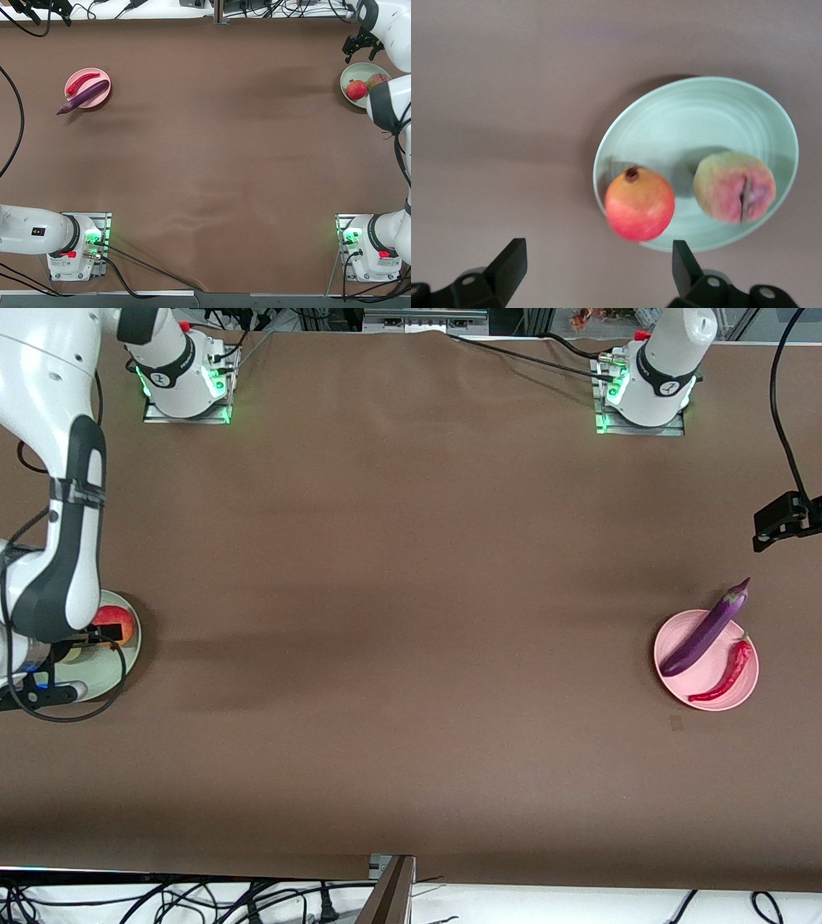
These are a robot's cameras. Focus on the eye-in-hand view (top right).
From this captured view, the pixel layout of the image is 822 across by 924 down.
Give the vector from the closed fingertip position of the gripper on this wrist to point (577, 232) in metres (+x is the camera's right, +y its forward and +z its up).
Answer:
(-0.046, 0.181, -0.047)

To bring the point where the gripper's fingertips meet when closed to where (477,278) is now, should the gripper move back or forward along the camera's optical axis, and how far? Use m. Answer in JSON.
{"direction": "back", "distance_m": 0.055}

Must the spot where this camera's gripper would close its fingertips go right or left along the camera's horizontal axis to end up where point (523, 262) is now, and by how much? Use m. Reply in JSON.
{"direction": "left", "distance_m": 0.045}

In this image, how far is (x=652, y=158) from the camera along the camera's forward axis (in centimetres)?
29.4

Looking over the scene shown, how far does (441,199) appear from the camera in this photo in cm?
32.2

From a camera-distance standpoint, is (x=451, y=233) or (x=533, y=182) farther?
(x=451, y=233)

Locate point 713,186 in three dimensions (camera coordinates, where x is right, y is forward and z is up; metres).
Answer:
(0.094, 0.244, -0.031)

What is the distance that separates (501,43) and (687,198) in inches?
10.71

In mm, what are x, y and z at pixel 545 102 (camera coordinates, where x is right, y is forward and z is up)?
(-79, 269, 57)

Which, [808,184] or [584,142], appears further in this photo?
[808,184]

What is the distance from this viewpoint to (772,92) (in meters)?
0.26

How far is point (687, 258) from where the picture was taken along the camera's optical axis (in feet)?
0.41

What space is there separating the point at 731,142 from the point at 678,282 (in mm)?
198

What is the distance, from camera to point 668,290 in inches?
15.56

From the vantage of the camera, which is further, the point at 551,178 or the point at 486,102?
the point at 551,178

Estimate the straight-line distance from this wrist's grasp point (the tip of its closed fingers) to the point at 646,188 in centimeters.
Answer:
8.7

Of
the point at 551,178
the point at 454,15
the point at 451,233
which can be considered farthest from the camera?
the point at 451,233

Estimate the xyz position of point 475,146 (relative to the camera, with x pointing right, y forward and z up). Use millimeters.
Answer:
(-168, 291, 11)

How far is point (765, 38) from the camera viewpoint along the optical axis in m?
0.24

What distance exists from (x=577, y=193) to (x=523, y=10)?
209 millimetres

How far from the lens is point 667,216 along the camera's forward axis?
24.0 centimetres

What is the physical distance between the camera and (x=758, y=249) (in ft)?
1.17

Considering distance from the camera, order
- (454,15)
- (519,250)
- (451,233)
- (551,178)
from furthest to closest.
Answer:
1. (451,233)
2. (551,178)
3. (454,15)
4. (519,250)

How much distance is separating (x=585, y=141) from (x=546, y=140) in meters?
0.05

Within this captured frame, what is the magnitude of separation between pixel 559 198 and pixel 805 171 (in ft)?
1.02

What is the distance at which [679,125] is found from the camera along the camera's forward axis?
0.908 feet

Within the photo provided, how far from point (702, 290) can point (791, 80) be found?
256 mm
